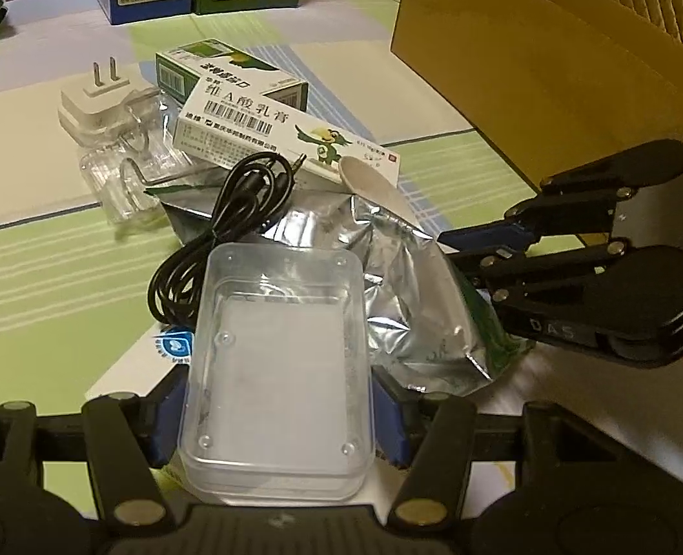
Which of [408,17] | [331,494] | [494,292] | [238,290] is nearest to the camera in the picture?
[331,494]

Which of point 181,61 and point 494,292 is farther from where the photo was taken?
point 181,61

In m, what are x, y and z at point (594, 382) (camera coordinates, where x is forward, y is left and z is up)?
(0.234, -0.140, -0.058)

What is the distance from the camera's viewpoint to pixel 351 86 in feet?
1.279

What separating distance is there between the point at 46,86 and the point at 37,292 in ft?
0.722

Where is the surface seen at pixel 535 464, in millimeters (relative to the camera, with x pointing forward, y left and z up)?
(76, -35, -33)

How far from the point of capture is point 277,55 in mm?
409

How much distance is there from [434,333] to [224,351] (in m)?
0.082

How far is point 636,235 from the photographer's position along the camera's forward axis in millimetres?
169

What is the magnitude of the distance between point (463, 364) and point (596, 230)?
0.101 metres

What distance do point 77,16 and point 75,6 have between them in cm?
3.9

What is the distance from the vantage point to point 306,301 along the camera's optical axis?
16.2 centimetres

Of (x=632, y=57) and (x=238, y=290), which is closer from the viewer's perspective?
(x=238, y=290)

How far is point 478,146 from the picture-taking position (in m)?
0.370

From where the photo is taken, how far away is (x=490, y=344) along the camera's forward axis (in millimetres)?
179

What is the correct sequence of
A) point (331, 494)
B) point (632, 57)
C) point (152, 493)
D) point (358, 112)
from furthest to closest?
1. point (358, 112)
2. point (632, 57)
3. point (331, 494)
4. point (152, 493)

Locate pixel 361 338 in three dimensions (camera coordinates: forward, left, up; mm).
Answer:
(155, -7, -20)

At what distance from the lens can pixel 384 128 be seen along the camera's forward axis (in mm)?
355

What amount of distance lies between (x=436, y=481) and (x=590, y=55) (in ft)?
0.959

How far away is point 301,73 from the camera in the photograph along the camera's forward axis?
39.1cm

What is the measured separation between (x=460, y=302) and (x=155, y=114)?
0.228 meters

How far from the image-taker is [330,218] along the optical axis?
21.3 cm

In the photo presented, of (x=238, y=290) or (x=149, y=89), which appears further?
(x=149, y=89)
